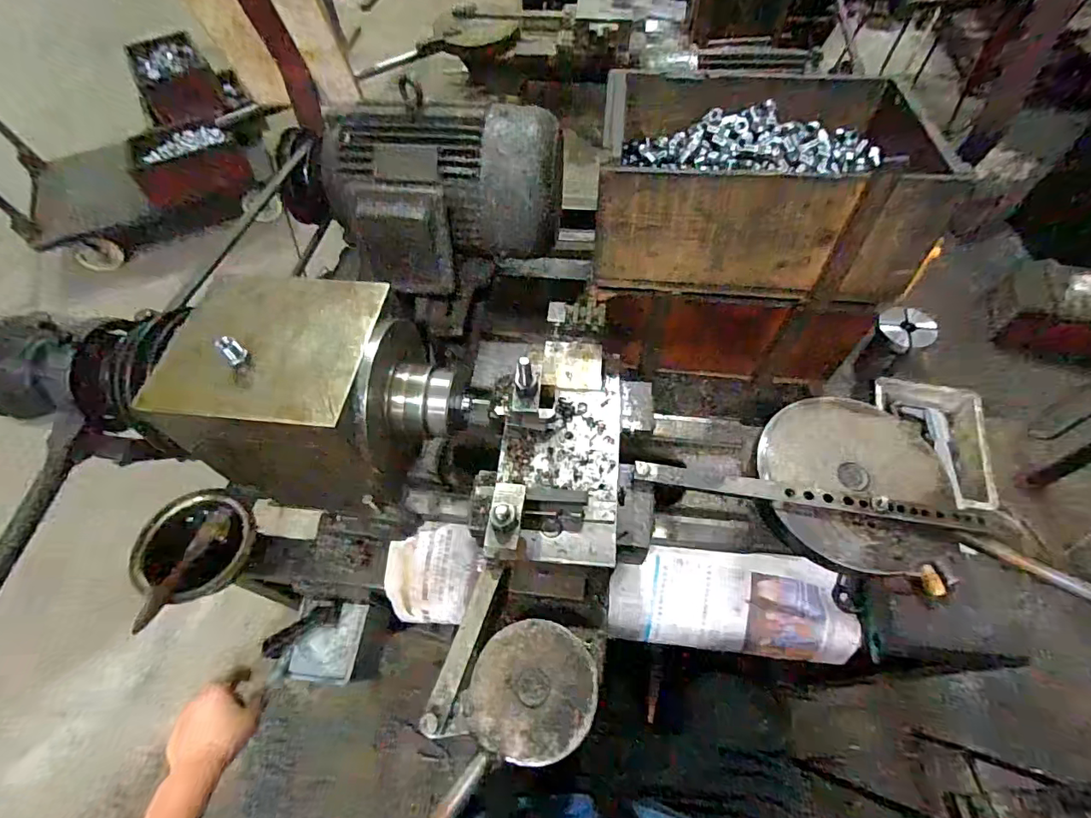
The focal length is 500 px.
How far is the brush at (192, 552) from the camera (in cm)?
57.4
